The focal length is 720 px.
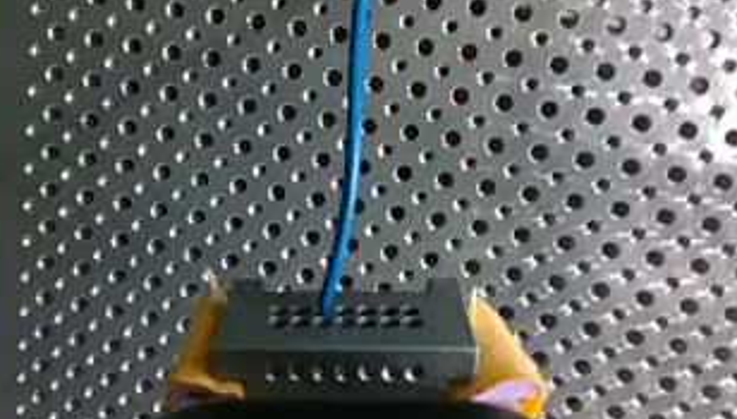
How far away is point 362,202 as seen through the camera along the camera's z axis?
1.168ft

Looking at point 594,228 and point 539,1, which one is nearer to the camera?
point 539,1

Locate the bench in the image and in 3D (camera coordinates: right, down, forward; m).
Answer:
(616, 226), at (0.114, 0.008, 0.340)

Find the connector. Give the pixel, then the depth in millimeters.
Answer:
[340, 334], 114 millimeters

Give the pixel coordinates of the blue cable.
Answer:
(352, 154)

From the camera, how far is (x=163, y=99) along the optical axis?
0.35 metres

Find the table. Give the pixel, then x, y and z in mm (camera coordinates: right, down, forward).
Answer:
(601, 154), at (106, -25, 334)

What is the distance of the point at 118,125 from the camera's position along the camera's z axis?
1.175ft

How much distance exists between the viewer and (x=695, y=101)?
0.33 m

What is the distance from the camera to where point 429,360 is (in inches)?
4.41

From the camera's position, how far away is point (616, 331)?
35.0 cm

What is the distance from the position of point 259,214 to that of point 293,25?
93 mm

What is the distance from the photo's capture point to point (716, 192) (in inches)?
13.08

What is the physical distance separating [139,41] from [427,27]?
0.457 feet

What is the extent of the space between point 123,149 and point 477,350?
11.42 inches

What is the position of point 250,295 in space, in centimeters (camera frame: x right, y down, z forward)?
(-2.1, 1.5, 12.4)

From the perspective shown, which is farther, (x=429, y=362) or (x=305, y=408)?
(x=429, y=362)

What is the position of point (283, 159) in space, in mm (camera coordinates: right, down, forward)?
(-43, -25, 363)

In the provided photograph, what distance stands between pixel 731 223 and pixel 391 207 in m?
0.15

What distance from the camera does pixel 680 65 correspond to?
32.4 centimetres

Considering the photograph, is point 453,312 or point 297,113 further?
point 297,113
